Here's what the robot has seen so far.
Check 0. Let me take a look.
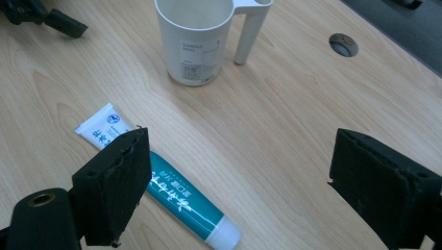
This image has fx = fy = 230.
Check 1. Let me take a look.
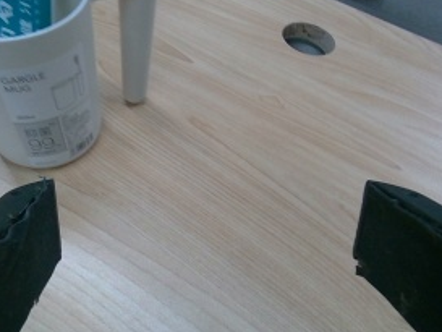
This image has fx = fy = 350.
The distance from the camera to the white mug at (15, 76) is 15.2 centimetres.
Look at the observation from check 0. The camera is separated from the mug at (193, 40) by 21.2 centimetres.
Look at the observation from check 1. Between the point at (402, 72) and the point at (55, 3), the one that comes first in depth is the point at (55, 3).
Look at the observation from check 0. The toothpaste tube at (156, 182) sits 21.2 centimetres from the camera.
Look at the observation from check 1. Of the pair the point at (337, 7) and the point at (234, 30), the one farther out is the point at (337, 7).
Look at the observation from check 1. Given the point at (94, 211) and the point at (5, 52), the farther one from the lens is the point at (94, 211).
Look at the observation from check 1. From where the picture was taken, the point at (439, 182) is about 26.6 centimetres away.
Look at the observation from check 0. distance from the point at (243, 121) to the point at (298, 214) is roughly 12.1 centimetres
